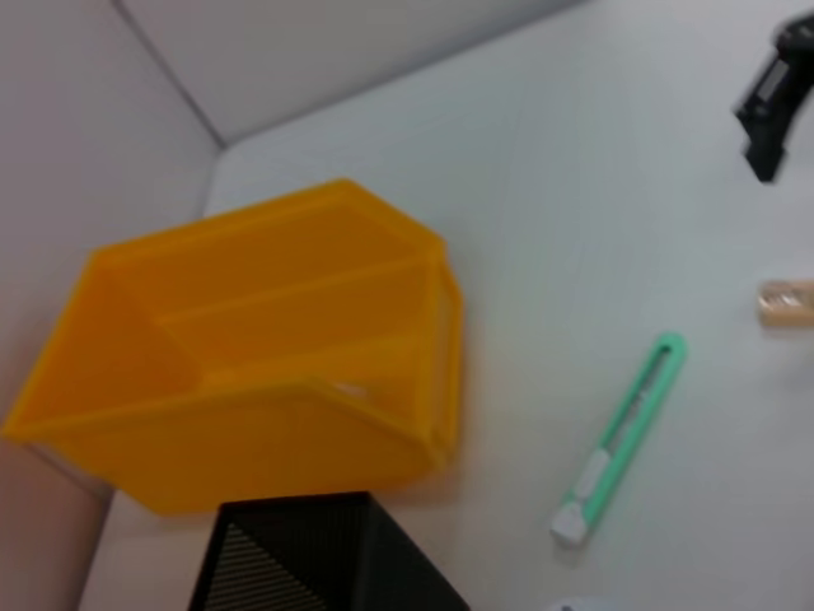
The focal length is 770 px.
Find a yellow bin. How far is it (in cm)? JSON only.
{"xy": [255, 371], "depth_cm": 53.3}
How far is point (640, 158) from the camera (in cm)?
51.8
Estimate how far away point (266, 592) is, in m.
0.33
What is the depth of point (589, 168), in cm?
53.3
